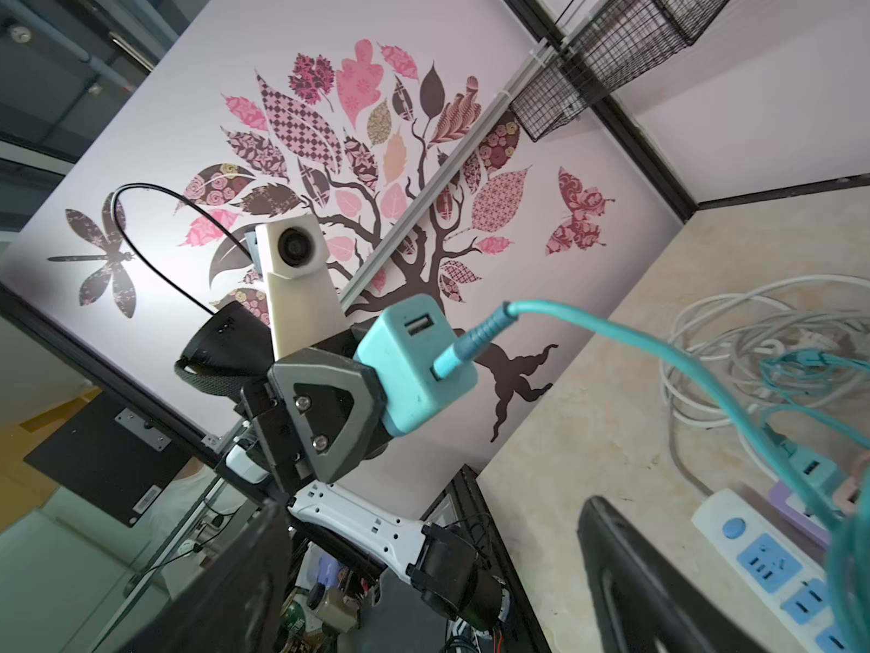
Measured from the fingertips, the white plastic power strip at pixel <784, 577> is 38 centimeters away.
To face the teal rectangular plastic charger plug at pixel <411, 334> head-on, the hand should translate 1 centimeter left and 2 centimeters up.
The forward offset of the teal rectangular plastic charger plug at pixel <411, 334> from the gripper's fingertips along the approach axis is 5 centimeters.
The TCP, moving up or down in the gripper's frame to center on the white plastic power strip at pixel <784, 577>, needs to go 23 centimeters down.
